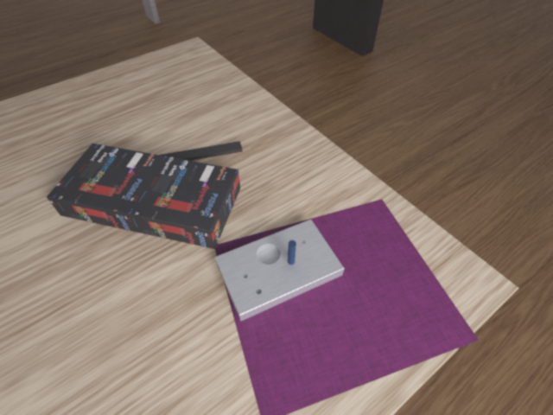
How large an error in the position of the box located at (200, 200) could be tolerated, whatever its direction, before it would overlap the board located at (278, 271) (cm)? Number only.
2.3
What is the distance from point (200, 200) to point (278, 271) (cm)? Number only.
15.6
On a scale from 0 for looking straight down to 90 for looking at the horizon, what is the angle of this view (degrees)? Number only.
39
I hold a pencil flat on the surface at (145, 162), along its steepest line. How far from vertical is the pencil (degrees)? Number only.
90
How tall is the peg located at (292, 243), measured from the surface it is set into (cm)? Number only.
4.6
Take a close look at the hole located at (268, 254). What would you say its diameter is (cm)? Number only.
3.4
